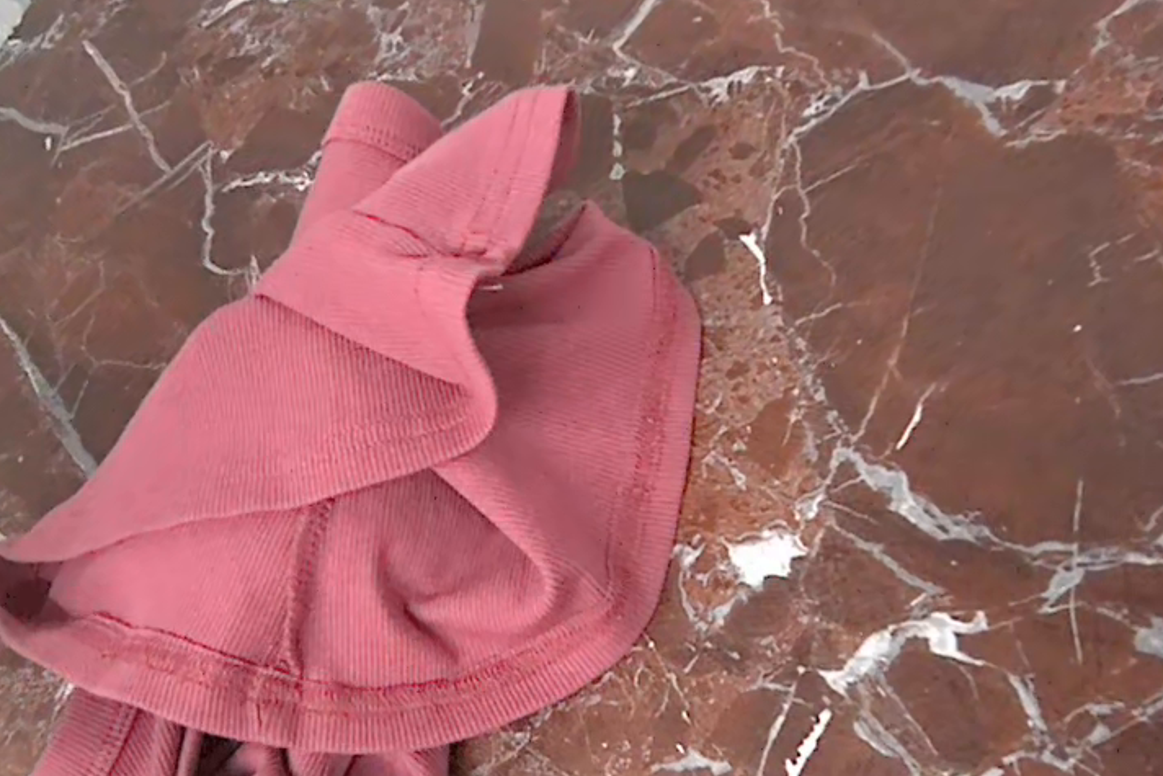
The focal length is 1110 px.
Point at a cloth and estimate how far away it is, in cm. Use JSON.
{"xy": [355, 554], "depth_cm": 30.4}
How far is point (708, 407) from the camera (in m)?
0.337
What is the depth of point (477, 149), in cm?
31.1
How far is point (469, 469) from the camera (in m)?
0.301
